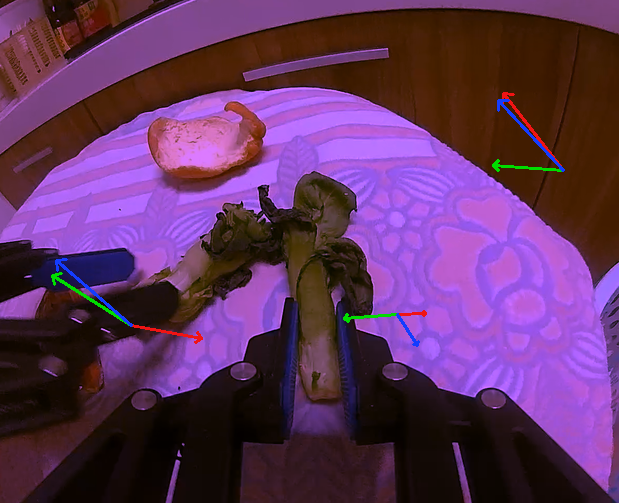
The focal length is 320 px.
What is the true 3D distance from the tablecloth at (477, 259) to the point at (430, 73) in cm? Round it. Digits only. 23
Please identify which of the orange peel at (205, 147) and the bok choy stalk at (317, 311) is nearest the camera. bok choy stalk
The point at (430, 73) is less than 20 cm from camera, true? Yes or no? No
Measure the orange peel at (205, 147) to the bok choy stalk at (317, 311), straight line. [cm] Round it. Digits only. 14
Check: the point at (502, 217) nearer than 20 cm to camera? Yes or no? Yes
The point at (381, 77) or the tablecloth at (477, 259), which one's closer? tablecloth at (477, 259)
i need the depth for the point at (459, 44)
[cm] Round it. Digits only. 24
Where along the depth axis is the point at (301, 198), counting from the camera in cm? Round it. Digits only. 15
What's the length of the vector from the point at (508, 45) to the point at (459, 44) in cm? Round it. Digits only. 6
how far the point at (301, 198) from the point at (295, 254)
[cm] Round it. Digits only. 3
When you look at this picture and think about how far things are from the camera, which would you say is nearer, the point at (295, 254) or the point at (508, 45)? point at (295, 254)
